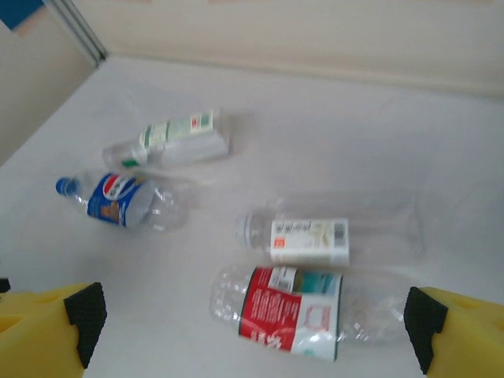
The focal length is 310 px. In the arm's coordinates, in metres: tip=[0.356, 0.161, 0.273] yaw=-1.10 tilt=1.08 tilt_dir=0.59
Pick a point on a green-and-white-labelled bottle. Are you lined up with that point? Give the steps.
Green-and-white-labelled bottle: at (177, 138)
Where the gripper would land if it went straight down: (312, 369)
Offset right in the picture ≈ -0.153 m
Offset up in the picture ≈ 0.277 m
Picture right, in the arm's axes = (cos(yaw), sin(yaw)) = (cos(-1.10), sin(-1.10)) = (0.454, -0.891)
Picture up, in the arm's axes = (-sin(yaw), cos(yaw)) = (0.891, 0.454)
Move = offset right × picture right + offset up × picture up = -0.153 × (0.454, -0.891) + 0.277 × (0.891, 0.454) = (0.177, 0.262) m
New position = tip + move = (0.356, 0.161) + (0.177, 0.262) = (0.533, 0.423) m
Distance to move = √(0.177² + 0.262²) = 0.316 m
Lined up (within 0.02 m)? 0.316 ≥ 0.02, so no
